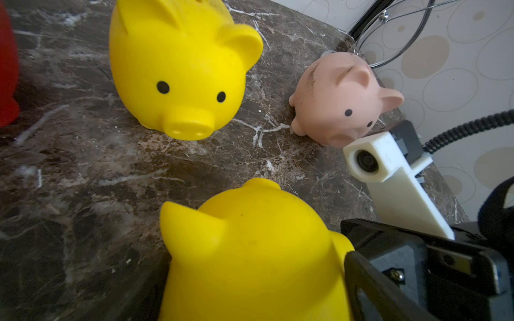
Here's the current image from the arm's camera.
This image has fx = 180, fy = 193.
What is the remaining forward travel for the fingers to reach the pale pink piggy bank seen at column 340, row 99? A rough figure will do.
The pale pink piggy bank seen at column 340, row 99 is 14 cm ahead.

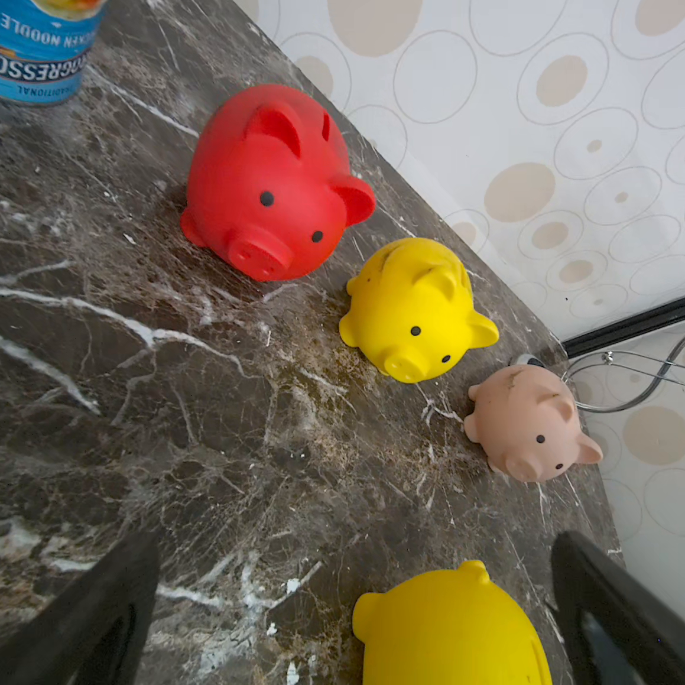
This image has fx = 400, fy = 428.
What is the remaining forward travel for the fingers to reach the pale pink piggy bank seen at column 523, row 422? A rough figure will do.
The pale pink piggy bank seen at column 523, row 422 is 24 cm ahead.

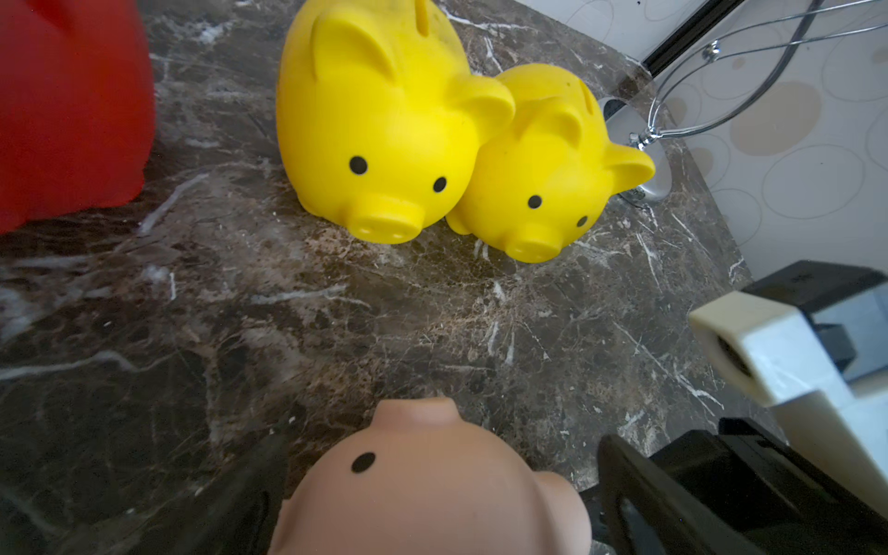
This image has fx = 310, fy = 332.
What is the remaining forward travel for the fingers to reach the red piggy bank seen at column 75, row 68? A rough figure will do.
The red piggy bank seen at column 75, row 68 is 4 cm ahead.

